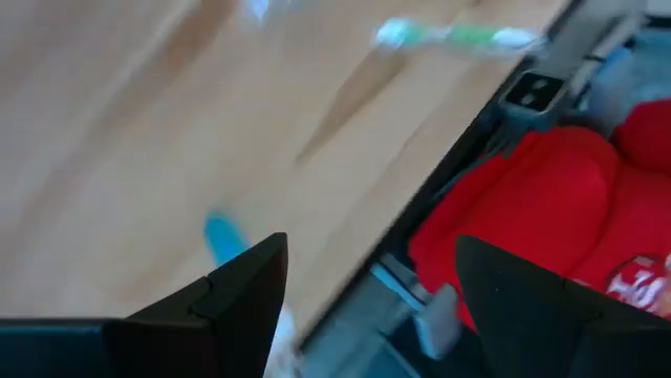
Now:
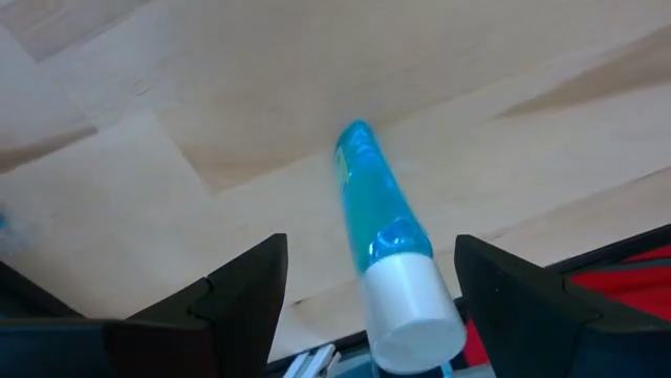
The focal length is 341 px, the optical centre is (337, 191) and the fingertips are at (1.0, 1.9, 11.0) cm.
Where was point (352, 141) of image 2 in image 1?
[213, 231]
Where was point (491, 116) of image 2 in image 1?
[294, 159]
